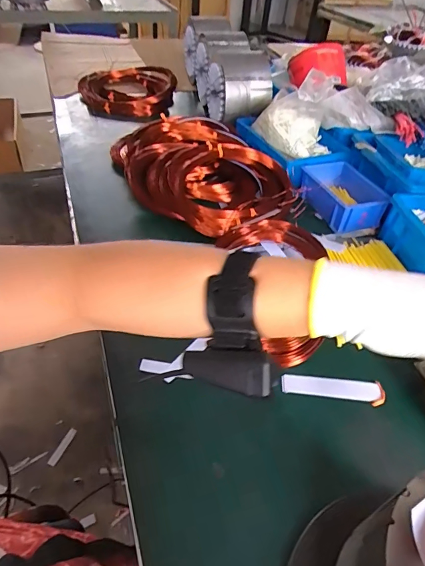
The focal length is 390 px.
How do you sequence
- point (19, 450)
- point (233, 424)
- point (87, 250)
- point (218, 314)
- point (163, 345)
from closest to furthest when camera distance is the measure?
point (218, 314) < point (87, 250) < point (233, 424) < point (163, 345) < point (19, 450)

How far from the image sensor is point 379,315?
0.245 meters

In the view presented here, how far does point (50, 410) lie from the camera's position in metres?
1.231

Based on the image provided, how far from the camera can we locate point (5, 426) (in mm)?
1185

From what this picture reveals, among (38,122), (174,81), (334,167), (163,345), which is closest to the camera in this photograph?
(163,345)

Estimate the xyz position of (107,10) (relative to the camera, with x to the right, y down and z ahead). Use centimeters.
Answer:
(-44.5, -115.3, 164.8)

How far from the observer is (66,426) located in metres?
1.208

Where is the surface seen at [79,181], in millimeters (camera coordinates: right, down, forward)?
(-244, -187, 716)

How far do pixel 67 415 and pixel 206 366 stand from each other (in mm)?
1102

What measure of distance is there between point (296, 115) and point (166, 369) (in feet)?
1.816

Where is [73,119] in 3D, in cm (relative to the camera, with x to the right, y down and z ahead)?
(-33.1, -38.9, 93.0)

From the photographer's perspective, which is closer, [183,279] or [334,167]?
[183,279]

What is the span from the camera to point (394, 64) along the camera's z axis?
85.8 cm

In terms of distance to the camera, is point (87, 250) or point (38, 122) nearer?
point (87, 250)

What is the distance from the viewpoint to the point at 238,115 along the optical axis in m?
0.835

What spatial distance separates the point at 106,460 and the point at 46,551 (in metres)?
0.799

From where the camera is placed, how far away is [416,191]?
60.4 cm

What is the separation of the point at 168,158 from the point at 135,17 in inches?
48.26

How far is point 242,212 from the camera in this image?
2.095 feet

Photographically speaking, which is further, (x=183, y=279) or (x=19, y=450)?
(x=19, y=450)

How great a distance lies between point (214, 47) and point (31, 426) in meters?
1.173

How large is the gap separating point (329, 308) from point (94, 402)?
3.765ft

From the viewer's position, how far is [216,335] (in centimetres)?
29.0
